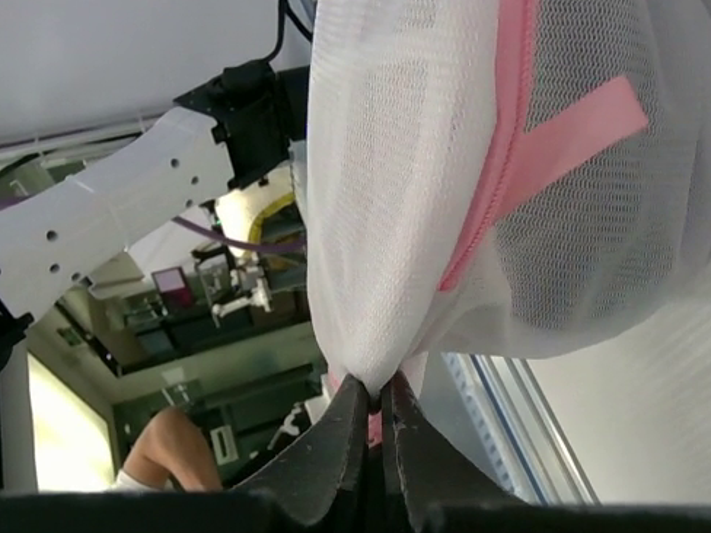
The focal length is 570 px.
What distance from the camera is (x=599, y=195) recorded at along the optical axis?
14.0 cm

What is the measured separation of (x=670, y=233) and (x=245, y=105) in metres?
0.38

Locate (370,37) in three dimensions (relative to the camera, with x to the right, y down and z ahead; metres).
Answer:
(0.003, -0.049, 0.124)

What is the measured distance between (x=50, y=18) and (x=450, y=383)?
631mm

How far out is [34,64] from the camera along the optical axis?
74.7 centimetres

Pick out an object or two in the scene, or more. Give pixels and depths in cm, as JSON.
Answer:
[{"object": "pink zip", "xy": [509, 124], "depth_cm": 9.5}]

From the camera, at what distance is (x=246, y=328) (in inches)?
215.74

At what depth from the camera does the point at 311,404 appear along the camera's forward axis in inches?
45.34

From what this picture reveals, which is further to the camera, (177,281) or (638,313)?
(177,281)

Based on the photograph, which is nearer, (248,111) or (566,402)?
(566,402)

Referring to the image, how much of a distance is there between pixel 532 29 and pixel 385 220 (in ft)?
0.14

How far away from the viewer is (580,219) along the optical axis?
141mm

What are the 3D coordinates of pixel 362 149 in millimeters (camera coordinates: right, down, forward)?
(2, -26, 129)

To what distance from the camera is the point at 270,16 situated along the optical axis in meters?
0.80

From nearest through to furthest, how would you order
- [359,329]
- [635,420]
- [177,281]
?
[359,329], [635,420], [177,281]

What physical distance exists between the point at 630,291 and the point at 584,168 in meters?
0.05

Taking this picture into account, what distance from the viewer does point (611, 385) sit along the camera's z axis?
0.26 meters

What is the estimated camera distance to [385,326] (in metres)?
0.12
